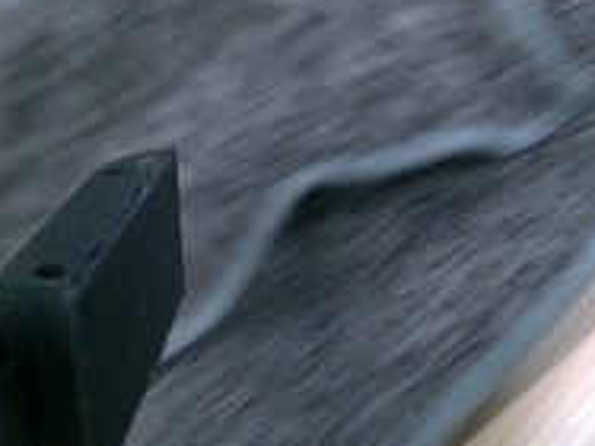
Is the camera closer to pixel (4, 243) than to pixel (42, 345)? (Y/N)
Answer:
N
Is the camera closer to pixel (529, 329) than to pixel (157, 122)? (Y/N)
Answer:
Y
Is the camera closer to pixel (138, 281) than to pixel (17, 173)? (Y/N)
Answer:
Y
